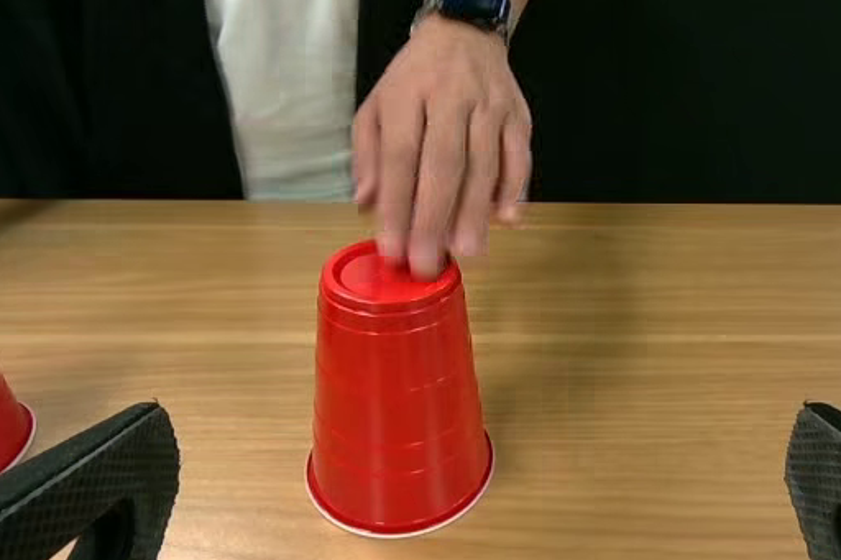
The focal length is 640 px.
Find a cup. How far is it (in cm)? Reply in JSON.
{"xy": [396, 391], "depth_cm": 27.0}
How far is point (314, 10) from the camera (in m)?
0.61
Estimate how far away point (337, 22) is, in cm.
61.8
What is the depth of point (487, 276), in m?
0.51
